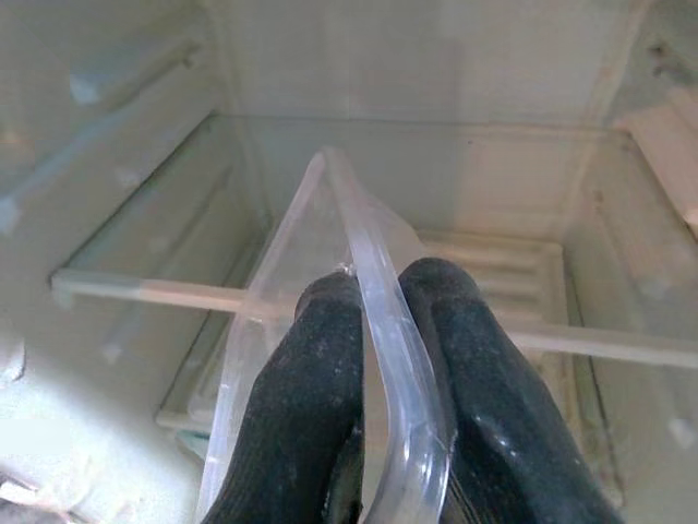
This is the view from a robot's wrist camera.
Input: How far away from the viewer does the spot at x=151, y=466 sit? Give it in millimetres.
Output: About 367 millimetres.
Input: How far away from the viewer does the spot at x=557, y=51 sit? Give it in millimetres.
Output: About 329 millimetres.
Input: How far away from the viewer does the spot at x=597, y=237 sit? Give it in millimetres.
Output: About 415 millimetres.
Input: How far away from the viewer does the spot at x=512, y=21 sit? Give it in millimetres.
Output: About 323 millimetres.
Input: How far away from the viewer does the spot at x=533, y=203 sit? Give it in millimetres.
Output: About 421 millimetres.
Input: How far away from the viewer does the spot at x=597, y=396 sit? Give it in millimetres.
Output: About 357 millimetres.
